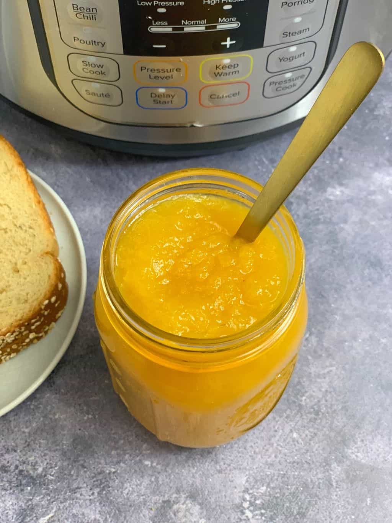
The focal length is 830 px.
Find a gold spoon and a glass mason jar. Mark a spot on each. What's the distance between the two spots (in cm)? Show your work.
Gold spoon: pixel (317, 131), depth ≈ 27.1 cm
Glass mason jar: pixel (199, 367), depth ≈ 29.8 cm
Difference across the image ≈ 8.9 cm
Depth difference = 29.8 − 27.1 = 2.7 cm
Distance = √(difference across the image² + depth difference²) = √(8.9² + 2.7²) = 9.3 cm
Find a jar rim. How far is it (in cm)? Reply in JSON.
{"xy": [180, 340], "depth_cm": 28.5}
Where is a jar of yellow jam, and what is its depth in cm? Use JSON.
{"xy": [199, 306], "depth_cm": 30.4}
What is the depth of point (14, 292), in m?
0.372
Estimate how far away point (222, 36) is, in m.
0.334
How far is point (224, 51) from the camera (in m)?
0.341
